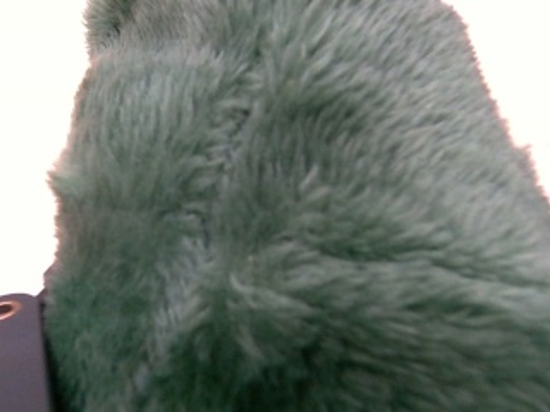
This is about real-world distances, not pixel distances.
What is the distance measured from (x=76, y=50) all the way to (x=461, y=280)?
6.60 inches

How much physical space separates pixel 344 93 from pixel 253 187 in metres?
0.02

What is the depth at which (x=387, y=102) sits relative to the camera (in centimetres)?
5.5

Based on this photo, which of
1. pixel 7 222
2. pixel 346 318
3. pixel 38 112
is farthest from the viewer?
pixel 38 112

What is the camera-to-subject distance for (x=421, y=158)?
0.05m

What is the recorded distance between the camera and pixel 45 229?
0.368ft

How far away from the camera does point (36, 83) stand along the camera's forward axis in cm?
14.3

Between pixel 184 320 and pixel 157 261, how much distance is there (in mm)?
10

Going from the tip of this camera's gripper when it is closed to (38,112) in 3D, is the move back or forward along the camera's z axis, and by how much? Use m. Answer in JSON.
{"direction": "forward", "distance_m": 0.023}

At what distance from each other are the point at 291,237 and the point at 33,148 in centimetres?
11.7

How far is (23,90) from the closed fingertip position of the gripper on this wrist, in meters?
0.12

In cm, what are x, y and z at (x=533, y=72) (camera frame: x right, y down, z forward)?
(9.5, -4.9, 14.4)

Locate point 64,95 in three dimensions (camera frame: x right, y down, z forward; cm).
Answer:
(-8.2, -4.3, 14.0)

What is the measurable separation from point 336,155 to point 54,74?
14.2cm

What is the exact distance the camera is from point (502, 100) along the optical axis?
13.7 centimetres

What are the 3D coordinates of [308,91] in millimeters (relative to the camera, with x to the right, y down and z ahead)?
(5, -17, 55)

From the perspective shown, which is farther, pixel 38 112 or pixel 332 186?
pixel 38 112

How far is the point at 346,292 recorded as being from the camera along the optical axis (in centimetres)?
5.1

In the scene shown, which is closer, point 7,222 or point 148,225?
point 148,225

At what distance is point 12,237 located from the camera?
0.11 m

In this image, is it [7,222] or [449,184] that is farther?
[7,222]

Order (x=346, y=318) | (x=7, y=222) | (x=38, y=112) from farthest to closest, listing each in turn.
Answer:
(x=38, y=112), (x=7, y=222), (x=346, y=318)

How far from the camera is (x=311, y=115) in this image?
5.5cm

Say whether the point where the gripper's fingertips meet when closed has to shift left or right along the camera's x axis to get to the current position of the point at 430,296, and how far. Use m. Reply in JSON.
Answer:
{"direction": "right", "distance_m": 0.019}

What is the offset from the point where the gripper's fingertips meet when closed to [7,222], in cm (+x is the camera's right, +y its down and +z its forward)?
(-8.7, -0.1, 0.1)

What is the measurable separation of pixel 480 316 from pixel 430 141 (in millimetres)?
24

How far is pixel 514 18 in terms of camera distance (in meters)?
0.16
